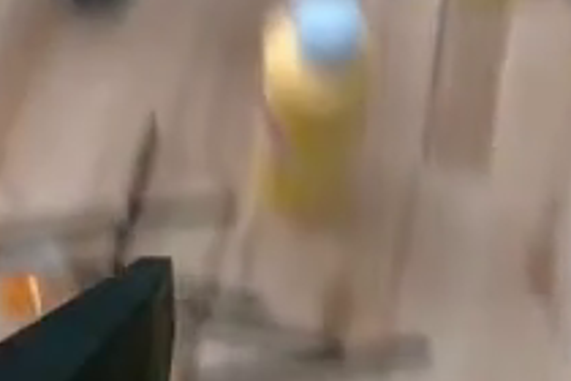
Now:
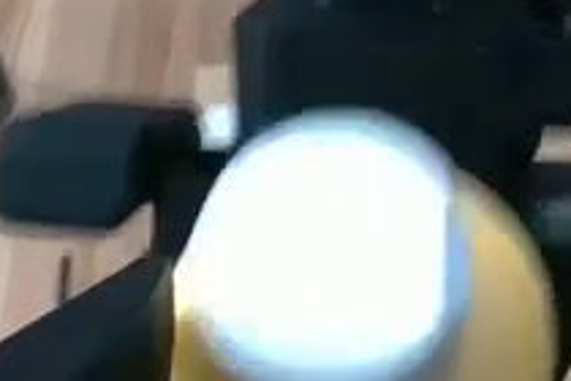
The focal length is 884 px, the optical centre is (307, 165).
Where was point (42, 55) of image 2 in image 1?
out of view
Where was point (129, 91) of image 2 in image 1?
out of view
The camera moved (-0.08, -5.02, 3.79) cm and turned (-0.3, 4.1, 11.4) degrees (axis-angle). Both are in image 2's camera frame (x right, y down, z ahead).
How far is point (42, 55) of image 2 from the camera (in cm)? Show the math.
Same point in image 1: out of view, so can't triangulate
Estimated depth ≈ 50.7 cm
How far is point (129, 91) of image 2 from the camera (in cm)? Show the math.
Same point in image 1: out of view, so can't triangulate
Estimated depth ≈ 50.1 cm
